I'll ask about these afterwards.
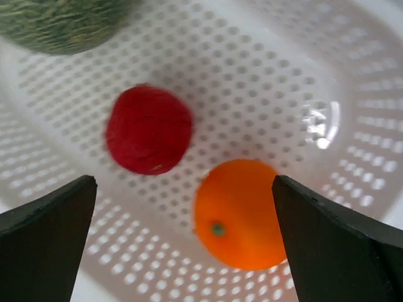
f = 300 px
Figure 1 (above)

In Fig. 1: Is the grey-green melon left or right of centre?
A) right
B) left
B)
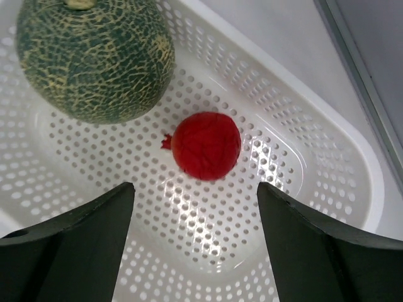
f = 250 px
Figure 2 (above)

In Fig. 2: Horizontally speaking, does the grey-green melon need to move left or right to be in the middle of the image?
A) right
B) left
A)
